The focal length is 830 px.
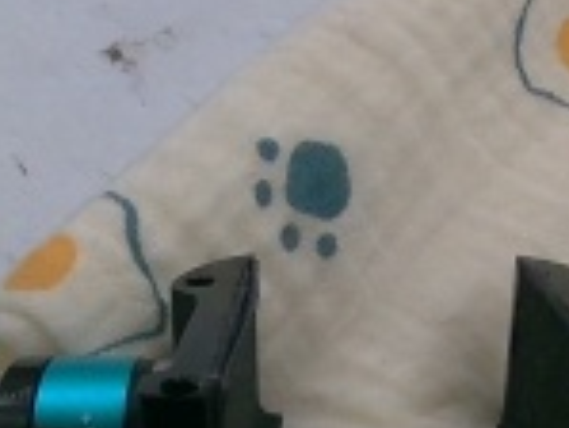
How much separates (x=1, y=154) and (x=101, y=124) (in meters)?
0.016

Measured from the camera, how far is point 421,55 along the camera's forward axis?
108 millimetres

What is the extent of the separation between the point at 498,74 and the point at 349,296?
4.0 centimetres

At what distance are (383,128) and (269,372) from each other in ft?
0.111

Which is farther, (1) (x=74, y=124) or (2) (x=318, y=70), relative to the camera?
(1) (x=74, y=124)

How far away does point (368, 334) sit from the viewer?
9.4 centimetres

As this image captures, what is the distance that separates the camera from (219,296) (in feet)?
0.275

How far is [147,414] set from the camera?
0.069 meters

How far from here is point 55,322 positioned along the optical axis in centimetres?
8.6

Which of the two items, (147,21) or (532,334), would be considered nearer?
(532,334)

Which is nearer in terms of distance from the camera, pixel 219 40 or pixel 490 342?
pixel 490 342

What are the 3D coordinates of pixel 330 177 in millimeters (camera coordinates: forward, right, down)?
(99, 5, -4)

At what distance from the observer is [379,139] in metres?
0.102

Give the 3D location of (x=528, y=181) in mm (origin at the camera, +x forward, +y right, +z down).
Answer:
(108, 32, -4)

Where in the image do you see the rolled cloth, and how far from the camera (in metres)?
(452, 192), 0.104 metres

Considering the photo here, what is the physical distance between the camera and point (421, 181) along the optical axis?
0.339 ft

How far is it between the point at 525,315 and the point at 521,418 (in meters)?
0.011

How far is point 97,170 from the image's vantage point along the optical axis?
0.133 m
